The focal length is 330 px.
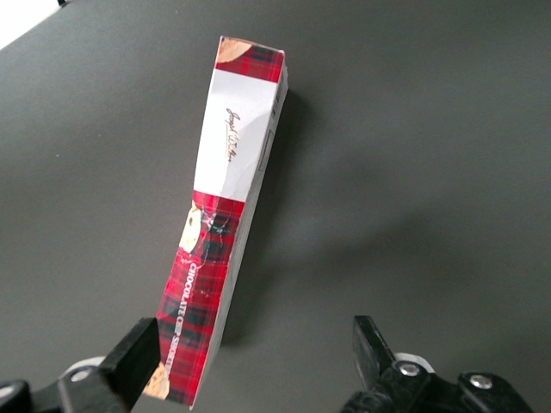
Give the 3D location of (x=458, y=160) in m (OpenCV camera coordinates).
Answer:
(0.145, -0.041, 0.268)

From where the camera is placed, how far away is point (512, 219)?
268 millimetres

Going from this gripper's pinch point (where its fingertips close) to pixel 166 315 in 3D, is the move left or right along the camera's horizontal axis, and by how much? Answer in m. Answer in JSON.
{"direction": "left", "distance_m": 0.059}

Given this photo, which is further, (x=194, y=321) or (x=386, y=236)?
(x=386, y=236)

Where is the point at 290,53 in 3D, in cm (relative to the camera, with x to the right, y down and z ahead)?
(1.0, -12.9, 27.2)

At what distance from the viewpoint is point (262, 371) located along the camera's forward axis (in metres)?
0.300

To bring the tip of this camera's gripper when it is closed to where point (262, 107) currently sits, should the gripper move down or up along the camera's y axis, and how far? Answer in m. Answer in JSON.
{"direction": "up", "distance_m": 0.113}

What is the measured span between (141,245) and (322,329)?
177 millimetres

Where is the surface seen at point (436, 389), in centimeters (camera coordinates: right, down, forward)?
(4.7, 5.3, 9.9)

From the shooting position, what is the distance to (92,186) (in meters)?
0.298

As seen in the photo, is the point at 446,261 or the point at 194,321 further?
the point at 446,261

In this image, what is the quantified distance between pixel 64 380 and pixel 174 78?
24.6cm

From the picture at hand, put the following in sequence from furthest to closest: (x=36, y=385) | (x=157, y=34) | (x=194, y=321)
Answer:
(x=36, y=385)
(x=157, y=34)
(x=194, y=321)

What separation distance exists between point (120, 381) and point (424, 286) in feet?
0.794

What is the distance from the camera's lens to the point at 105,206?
29.9 centimetres

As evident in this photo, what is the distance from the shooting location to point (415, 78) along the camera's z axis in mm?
265

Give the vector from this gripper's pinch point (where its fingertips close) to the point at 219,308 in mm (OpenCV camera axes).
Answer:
(-25, 11, 52)

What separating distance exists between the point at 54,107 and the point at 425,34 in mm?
320

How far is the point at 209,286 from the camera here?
20.6cm

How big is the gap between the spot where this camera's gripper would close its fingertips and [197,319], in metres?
0.062

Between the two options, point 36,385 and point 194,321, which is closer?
point 194,321

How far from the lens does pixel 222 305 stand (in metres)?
0.233

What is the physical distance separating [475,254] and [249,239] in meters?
0.189

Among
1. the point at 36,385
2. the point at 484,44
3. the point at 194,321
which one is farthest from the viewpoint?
the point at 36,385

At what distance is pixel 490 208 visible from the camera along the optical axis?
0.882ft

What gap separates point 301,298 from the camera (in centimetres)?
29.0

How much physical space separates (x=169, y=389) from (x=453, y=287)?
23.2 centimetres
